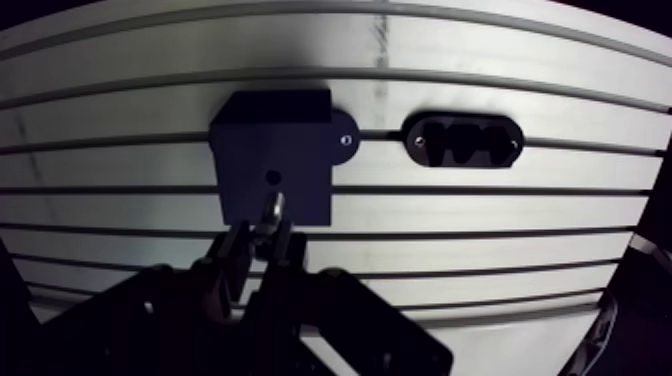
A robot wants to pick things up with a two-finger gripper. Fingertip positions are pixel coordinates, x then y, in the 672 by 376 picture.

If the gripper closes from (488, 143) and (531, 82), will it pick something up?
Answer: No

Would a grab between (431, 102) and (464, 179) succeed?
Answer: Yes

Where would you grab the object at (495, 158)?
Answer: [[451, 176], [476, 97]]

